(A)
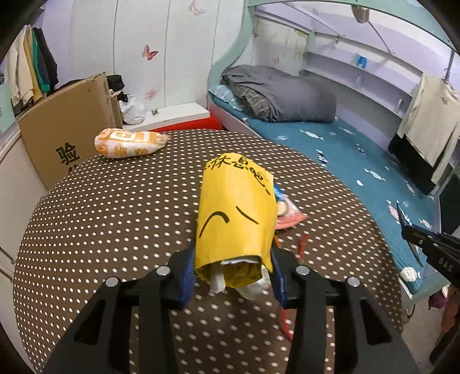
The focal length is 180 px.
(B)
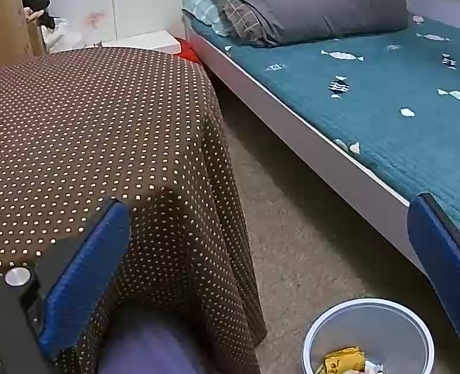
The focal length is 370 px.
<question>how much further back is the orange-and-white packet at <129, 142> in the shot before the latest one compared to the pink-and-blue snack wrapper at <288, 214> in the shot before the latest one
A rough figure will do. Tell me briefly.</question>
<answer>That's about 5 cm.</answer>
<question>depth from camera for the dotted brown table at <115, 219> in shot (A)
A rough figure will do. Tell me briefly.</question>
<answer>18 cm.</answer>
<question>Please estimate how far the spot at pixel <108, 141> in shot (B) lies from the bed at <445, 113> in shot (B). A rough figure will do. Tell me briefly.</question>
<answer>About 90 cm.</answer>
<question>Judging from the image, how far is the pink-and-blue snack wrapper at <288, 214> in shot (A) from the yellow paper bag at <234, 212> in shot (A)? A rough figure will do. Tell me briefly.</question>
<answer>Somewhere around 11 cm.</answer>
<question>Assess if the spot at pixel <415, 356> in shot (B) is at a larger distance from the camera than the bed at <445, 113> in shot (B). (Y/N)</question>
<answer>N</answer>
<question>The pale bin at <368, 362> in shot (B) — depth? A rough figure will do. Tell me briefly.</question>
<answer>The pale bin at <368, 362> in shot (B) sits about 81 cm away.</answer>
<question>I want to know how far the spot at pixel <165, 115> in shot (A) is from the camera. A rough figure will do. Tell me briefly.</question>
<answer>I'd say 115 cm.</answer>
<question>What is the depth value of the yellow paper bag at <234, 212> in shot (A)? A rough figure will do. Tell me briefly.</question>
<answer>Its depth is about 10 cm.</answer>
